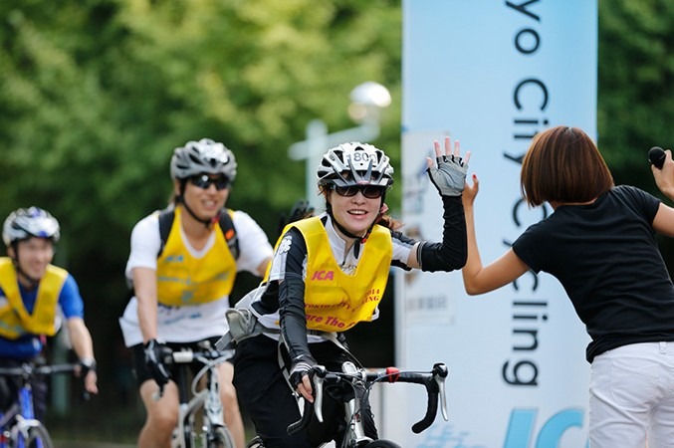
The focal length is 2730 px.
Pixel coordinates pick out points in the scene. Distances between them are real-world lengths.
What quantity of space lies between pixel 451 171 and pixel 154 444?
556cm

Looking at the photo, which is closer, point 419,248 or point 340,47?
point 419,248

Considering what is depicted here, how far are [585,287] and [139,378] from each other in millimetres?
6468

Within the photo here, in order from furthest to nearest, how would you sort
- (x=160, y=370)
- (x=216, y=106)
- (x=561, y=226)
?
1. (x=216, y=106)
2. (x=160, y=370)
3. (x=561, y=226)

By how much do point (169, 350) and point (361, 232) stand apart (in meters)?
3.77

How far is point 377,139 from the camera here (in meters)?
40.0

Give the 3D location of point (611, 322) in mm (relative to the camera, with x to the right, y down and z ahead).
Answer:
(1109, 396, 11039)

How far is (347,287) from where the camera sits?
12484 mm

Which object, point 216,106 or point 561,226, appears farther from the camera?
point 216,106

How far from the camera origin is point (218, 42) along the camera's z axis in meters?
37.4

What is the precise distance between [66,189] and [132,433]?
489cm

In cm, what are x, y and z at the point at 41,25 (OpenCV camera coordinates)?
(-435, -292, 4019)

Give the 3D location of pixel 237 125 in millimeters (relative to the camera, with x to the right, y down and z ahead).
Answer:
(-1367, -1347, 37562)

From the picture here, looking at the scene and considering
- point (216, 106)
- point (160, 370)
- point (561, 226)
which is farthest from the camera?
point (216, 106)

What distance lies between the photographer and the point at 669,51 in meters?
34.2

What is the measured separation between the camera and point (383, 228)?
12875 millimetres

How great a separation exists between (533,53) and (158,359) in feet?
11.4

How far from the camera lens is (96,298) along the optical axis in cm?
4966

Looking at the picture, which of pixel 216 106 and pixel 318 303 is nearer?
pixel 318 303

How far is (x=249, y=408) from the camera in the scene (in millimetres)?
12930

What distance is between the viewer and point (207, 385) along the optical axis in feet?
55.8

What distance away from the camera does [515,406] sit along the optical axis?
17.6 metres

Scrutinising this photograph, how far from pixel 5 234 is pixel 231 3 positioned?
54.2 ft
